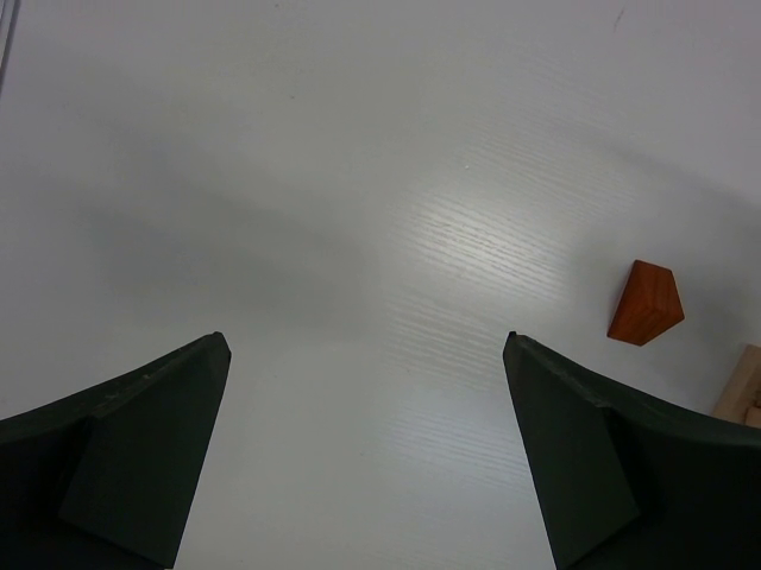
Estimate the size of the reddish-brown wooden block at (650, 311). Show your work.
Actual size ~ 5.7 cm
Endpoints: (639, 344), (666, 268)
Size in the image = sqrt((666 - 639)**2 + (344 - 268)**2) = 81 px
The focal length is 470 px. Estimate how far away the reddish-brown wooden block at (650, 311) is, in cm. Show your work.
Depth = focal length * actual size / size in the image = 470 * 5.7 / 81 = 33.1 cm
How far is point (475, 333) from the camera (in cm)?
32.3
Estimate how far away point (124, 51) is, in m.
0.27
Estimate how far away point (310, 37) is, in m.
0.28
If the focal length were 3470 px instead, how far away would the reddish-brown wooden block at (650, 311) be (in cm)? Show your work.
Depth = focal length * actual size / size in the image = 3470 * 5.7 / 81 = 244.2 cm
